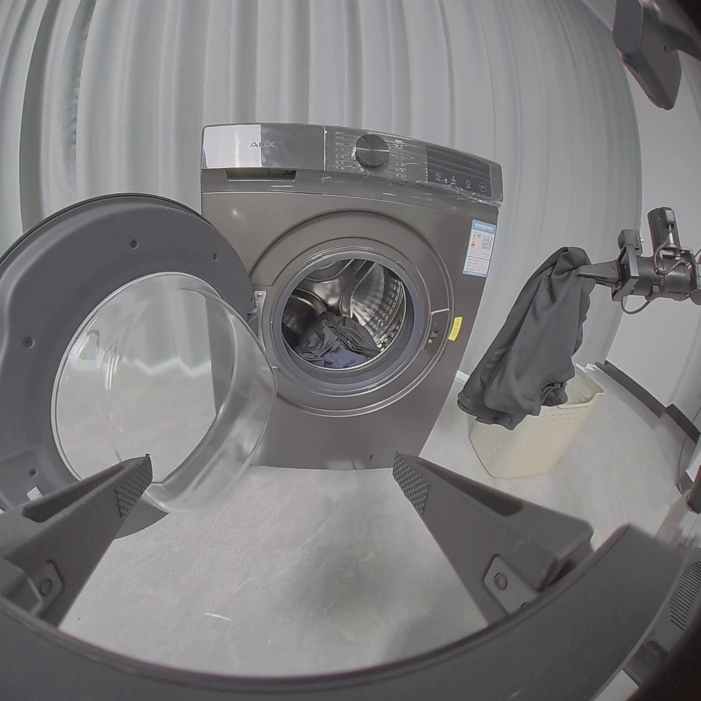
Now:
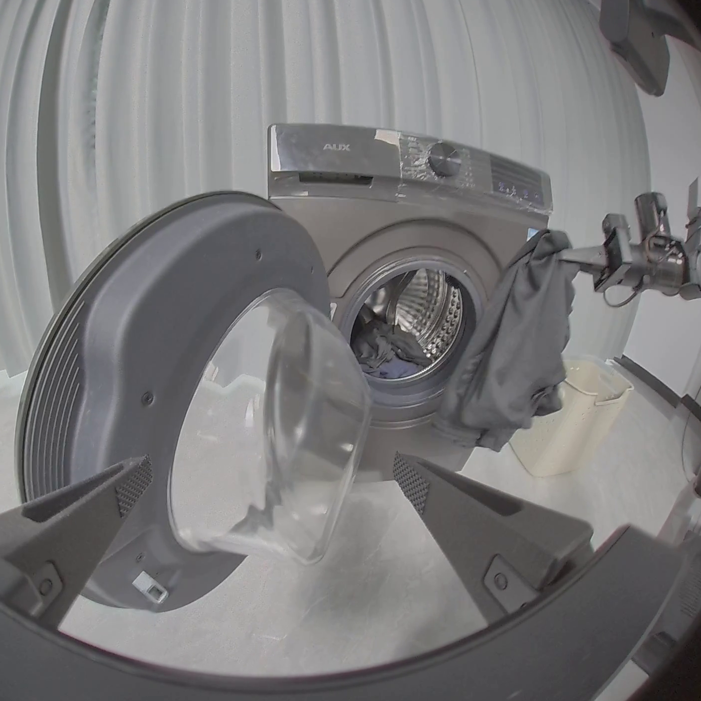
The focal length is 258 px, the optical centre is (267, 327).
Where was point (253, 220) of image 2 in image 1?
[126, 216]
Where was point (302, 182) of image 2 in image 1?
[230, 178]
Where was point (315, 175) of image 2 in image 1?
[242, 171]
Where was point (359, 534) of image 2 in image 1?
[299, 519]
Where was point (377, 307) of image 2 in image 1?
[331, 300]
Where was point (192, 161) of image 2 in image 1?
[164, 157]
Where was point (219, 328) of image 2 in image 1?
[93, 300]
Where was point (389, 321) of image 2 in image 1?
[342, 313]
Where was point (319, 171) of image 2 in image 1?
[245, 167]
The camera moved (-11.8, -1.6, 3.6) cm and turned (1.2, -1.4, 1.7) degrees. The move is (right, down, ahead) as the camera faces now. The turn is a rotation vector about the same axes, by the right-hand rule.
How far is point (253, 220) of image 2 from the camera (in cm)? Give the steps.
Match in image 1: (126, 216)
Lens distortion: too large to triangulate
Depth by eye: about 17.9 cm
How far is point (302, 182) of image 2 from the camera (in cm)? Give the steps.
Match in image 1: (230, 178)
Lens distortion: too large to triangulate
Depth by eye: about 38.1 cm
